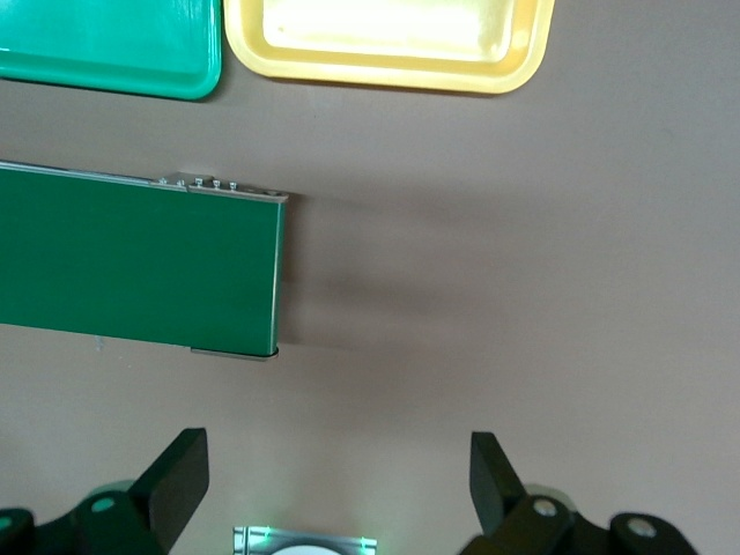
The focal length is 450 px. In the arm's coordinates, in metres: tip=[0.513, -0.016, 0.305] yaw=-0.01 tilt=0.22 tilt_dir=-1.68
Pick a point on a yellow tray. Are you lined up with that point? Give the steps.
Yellow tray: pixel (448, 45)
Going straight down, the gripper lands at: (365, 237)
Error right in the image ≈ 0.075 m
Error up in the image ≈ 0.175 m
Image right, in the arm's axes = (cos(yaw), sin(yaw)) = (cos(-0.01), sin(-0.01)) = (1.000, -0.010)
Image up, in the arm's axes = (-sin(yaw), cos(yaw)) = (0.010, 1.000)
Move = error right × image right + error up × image up = 0.075 × (1.000, -0.010) + 0.175 × (0.010, 1.000) = (0.077, 0.174) m
Target = tip + move = (0.513, -0.016) + (0.077, 0.174) = (0.590, 0.158) m
Length of the move = √(0.077² + 0.174²) = 0.190 m
Lined up (within 0.02 m)? 0.190 ≥ 0.02, so no
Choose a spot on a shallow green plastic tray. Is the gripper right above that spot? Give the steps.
Shallow green plastic tray: pixel (145, 46)
Going straight down, the gripper lands at: (365, 237)
Error right in the image ≈ -0.195 m
Error up in the image ≈ 0.177 m
Image right, in the arm's axes = (cos(yaw), sin(yaw)) = (cos(-0.01), sin(-0.01)) = (1.000, -0.010)
Image up, in the arm's axes = (-sin(yaw), cos(yaw)) = (0.010, 1.000)
Move = error right × image right + error up × image up = -0.195 × (1.000, -0.010) + 0.177 × (0.010, 1.000) = (-0.193, 0.179) m
Target = tip + move = (0.513, -0.016) + (-0.193, 0.179) = (0.320, 0.163) m
Length of the move = √((-0.193)² + 0.179²) = 0.263 m
Lined up (within 0.02 m)? 0.263 ≥ 0.02, so no
